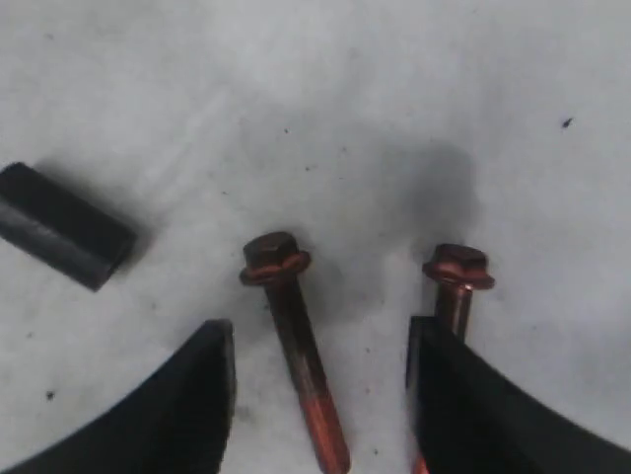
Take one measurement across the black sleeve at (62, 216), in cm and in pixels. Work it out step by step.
Actual size ≈ 1.9 cm
Edges: (38, 258), (76, 193)
Size in pixels = √((76 - 38)² + (258 - 193)²) = 75 px
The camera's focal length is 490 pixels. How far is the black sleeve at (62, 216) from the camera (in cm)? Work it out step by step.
Distance = focal length × actual size / size in pixels = 490 × 1.9 / 75 = 12.4 cm
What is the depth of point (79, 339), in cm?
14.0
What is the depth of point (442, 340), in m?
0.100
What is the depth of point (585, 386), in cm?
17.3
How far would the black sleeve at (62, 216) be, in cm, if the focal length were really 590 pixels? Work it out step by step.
Distance = focal length × actual size / size in pixels = 590 × 1.9 / 75 = 14.9 cm
